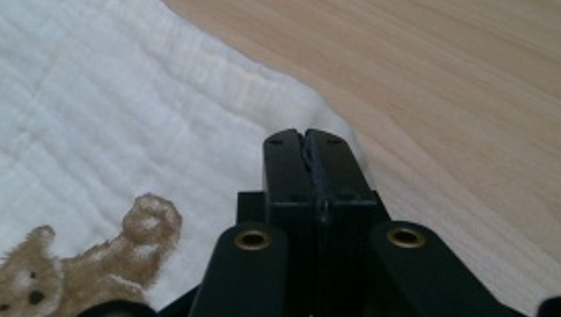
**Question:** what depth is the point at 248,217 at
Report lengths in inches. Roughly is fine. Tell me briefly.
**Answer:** Approximately 3 inches.

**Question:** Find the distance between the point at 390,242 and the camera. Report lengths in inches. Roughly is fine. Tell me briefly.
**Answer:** 3 inches or so.

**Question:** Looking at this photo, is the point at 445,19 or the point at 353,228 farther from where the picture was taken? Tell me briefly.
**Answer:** The farther one is the point at 445,19.

